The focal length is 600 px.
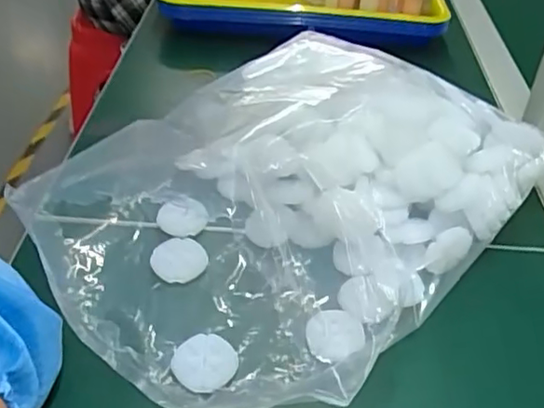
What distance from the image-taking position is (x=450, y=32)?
623 millimetres

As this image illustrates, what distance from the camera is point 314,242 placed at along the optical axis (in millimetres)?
429

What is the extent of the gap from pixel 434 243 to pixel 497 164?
89 millimetres

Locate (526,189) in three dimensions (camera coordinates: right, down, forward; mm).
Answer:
(184, -10, 430)

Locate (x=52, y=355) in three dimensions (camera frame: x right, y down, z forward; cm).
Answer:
(-11.8, 8.1, 32.6)

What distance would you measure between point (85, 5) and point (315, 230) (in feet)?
3.146

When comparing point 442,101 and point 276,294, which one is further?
point 442,101

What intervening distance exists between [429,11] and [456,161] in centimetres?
28.1

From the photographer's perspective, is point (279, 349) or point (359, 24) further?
point (359, 24)

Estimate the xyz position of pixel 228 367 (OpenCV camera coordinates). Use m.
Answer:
(-0.025, 0.094, 0.344)

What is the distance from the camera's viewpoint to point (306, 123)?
44.2cm

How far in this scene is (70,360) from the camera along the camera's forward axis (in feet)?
1.146

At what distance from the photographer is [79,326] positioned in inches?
14.46

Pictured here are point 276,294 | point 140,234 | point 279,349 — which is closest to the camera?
point 279,349

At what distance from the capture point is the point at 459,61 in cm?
65.6

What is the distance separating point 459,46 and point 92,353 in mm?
483

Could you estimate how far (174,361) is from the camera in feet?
1.150

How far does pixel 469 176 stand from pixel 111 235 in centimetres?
25.7

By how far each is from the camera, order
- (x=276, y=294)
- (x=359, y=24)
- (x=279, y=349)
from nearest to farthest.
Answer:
1. (x=279, y=349)
2. (x=276, y=294)
3. (x=359, y=24)

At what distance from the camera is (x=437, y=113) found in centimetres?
43.1

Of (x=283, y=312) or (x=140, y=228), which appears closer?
(x=283, y=312)

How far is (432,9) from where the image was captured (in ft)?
2.078

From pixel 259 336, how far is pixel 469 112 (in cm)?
23.2
